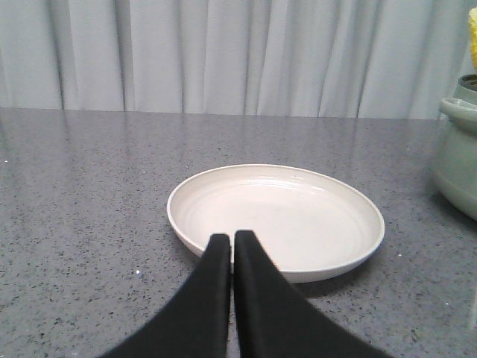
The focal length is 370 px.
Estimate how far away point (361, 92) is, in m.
0.78
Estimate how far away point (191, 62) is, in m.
0.75
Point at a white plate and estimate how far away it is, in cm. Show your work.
Pixel: (315, 225)
Edge pixels: (174, 190), (376, 248)
Span in pixels = sqrt((376 - 174)^2 + (248 - 190)^2) = 210 px
True span ≈ 19.2 cm
Depth = focal length * true span / span in pixels = 370 * 19.2 / 210 = 33.8 cm
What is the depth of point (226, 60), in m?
0.74
